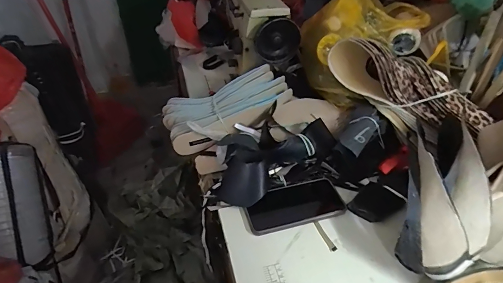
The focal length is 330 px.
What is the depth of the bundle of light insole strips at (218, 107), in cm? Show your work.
Edge pixels: (167, 129), (287, 86)
Physical size ≈ 27.0 cm
Size in the image = sqrt((287 - 167)^2 + (129 - 86)^2) = 127 px
Distance from the camera = focal length * physical size / size in the image = 330 * 27.0 / 127 = 70.2 cm
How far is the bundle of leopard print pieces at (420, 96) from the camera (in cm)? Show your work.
Edge pixels: (334, 44), (477, 138)
Physical size ≈ 31.2 cm
Size in the image = sqrt((477 - 334)^2 + (138 - 44)^2) = 171 px
Distance from the camera = focal length * physical size / size in the image = 330 * 31.2 / 171 = 60.2 cm
